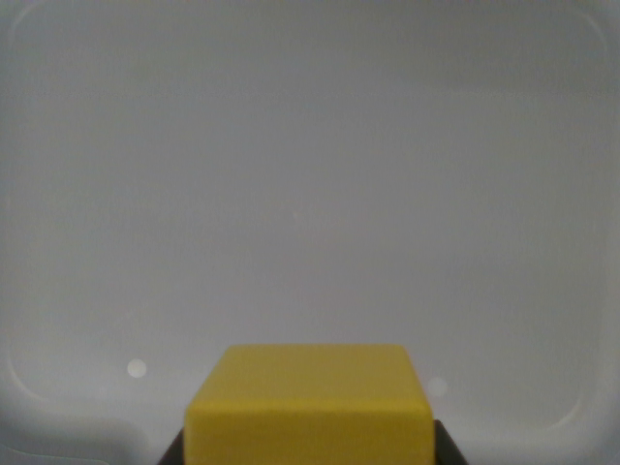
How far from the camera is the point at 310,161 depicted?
1.546 ft

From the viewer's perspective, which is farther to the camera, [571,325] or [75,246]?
[75,246]

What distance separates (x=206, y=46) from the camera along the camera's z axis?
0.470m

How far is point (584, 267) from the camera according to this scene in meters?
0.459

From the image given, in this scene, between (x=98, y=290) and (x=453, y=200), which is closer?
(x=453, y=200)

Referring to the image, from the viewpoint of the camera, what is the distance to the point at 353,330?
0.479 metres

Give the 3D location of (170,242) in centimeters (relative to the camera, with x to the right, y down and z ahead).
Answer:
(-11.8, 0.3, 48.6)

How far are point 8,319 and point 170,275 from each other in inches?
5.61

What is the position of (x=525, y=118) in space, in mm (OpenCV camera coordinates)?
(161, -92, 454)

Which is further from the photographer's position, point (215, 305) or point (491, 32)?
point (215, 305)

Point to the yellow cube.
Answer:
[308, 407]

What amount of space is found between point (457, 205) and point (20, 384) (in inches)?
15.39

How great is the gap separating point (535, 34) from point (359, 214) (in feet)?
0.616

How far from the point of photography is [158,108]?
47.8 cm

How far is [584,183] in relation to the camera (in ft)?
1.490

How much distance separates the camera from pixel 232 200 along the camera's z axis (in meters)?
0.479

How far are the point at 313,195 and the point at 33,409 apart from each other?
0.298 meters

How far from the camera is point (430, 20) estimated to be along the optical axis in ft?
1.489
